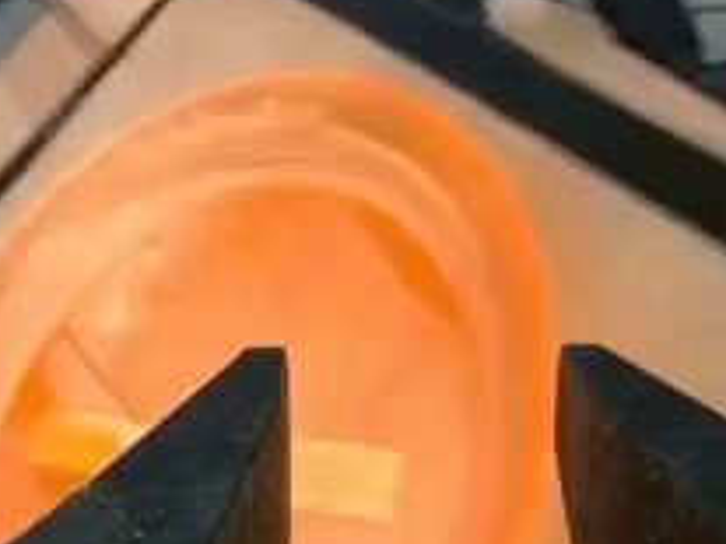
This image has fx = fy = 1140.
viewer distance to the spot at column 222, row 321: 234 mm
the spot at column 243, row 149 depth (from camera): 241 mm
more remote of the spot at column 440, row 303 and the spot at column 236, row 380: the spot at column 440, row 303
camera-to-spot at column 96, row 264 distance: 248 mm
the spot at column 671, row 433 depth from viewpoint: 87 mm
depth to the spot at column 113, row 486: 77 mm
